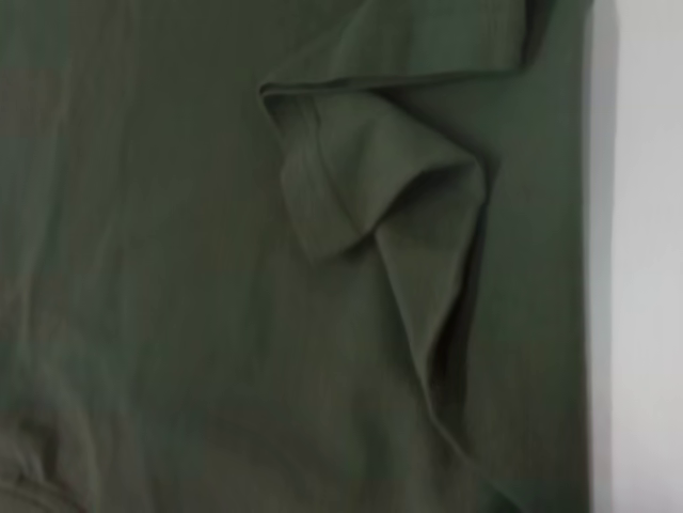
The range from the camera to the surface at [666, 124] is 202mm.
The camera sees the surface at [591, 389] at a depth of 198mm.
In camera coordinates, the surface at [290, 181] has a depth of 252mm.
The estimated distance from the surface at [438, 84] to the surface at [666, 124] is 77mm.
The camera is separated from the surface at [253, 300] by 256mm.
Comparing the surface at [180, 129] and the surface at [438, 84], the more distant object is the surface at [180, 129].
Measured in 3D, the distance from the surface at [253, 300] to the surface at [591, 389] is 128mm.
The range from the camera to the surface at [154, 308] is 276mm.
